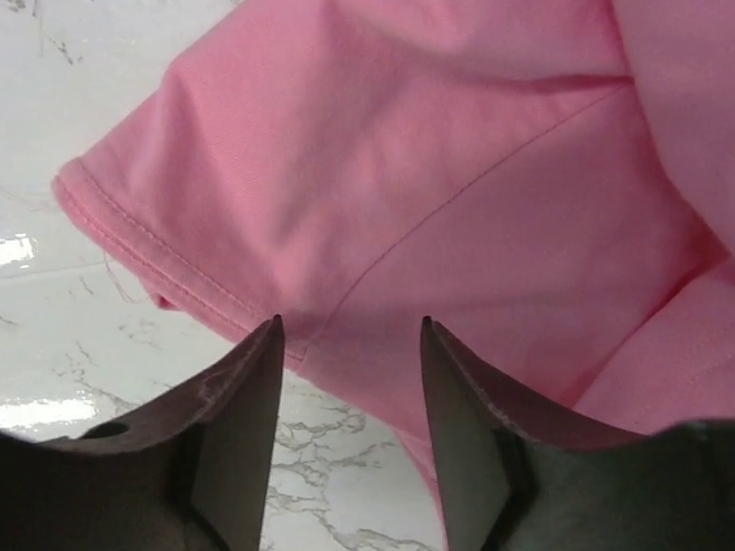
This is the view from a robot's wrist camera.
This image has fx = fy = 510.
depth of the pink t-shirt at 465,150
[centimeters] 14.2 cm.
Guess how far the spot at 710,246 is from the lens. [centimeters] 14.6 cm.
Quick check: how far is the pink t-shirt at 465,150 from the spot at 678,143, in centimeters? 5.2 cm.
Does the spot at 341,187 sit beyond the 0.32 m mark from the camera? Nope.
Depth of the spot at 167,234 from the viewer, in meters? 0.139 m.
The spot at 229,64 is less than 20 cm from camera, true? Yep.
